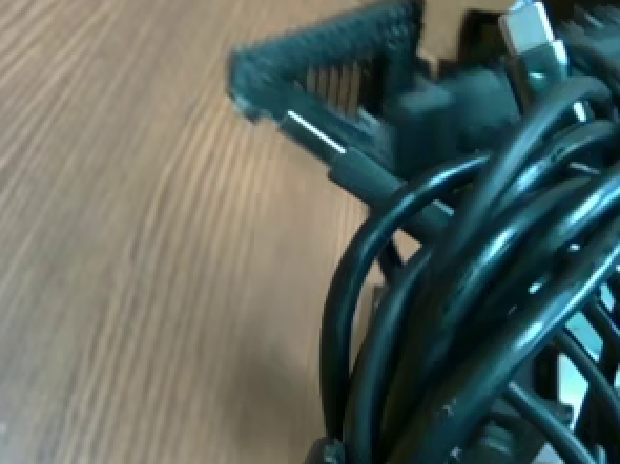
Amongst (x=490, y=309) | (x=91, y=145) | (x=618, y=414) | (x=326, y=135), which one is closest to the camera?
(x=490, y=309)

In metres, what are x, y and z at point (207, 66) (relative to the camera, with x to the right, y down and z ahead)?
(-0.089, -0.148, 0.624)

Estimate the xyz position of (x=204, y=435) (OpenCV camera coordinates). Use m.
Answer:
(-0.066, 0.131, 0.448)

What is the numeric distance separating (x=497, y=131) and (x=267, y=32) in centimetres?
58.9

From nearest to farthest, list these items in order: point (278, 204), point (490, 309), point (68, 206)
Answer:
point (490, 309) → point (68, 206) → point (278, 204)

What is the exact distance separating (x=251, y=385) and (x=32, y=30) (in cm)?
31.2

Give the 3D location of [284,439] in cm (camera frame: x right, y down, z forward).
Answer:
(-1.6, 14.4, 47.8)

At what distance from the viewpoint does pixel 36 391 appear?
0.408 m

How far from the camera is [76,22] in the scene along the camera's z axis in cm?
56.7

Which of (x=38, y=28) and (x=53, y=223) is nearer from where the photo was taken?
(x=53, y=223)

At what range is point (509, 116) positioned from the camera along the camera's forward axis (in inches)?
5.56

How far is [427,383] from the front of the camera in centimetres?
9.3

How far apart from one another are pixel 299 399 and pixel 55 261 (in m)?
0.190

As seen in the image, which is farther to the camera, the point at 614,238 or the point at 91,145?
the point at 91,145

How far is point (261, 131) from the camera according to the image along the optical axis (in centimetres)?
62.0

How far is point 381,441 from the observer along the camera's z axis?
95 mm

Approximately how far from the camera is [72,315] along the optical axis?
0.442 meters

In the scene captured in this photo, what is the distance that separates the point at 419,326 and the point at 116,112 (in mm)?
487

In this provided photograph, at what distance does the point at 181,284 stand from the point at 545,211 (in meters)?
0.420

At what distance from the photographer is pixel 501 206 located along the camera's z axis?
10.0 centimetres

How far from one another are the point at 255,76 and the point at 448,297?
0.472 feet

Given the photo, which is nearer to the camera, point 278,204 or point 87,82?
point 87,82

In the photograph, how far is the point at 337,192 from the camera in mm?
635
